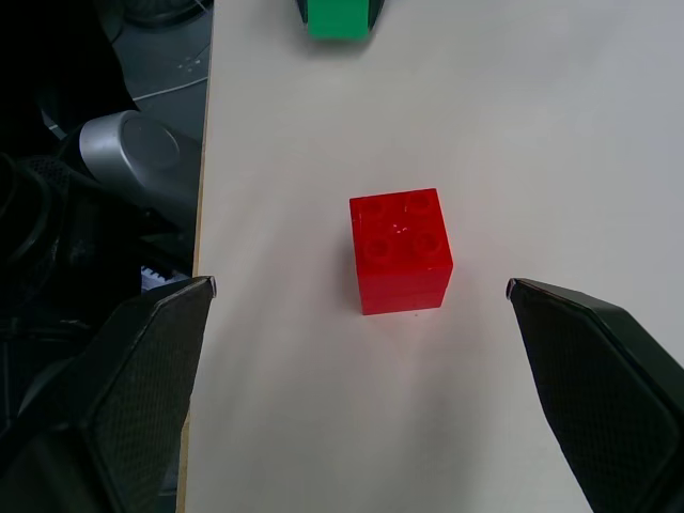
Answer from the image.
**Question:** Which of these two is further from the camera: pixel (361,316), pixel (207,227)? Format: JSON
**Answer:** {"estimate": "pixel (207,227)"}

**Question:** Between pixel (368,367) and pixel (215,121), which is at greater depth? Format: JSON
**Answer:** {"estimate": "pixel (215,121)"}

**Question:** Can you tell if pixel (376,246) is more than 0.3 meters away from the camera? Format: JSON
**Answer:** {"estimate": false}

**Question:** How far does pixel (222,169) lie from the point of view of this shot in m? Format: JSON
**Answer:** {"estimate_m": 0.206}

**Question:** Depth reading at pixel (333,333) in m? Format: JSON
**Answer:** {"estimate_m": 0.160}

